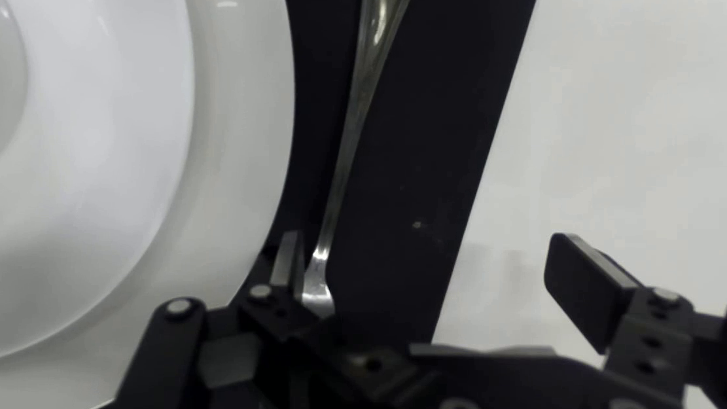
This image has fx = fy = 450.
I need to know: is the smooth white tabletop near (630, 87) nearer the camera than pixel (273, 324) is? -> No.
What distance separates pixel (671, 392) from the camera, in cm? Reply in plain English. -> In this image, the depth of pixel (671, 392) is roughly 8.1 centimetres.
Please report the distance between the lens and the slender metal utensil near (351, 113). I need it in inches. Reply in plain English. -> The camera is separated from the slender metal utensil near (351, 113) by 6.2 inches.
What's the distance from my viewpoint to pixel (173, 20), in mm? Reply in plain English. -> From where the picture was taken, pixel (173, 20) is about 121 millimetres away.
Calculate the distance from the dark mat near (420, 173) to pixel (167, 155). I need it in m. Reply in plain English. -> The distance separating the dark mat near (420, 173) and pixel (167, 155) is roughly 0.089 metres.
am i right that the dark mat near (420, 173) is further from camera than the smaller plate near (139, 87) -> Yes.
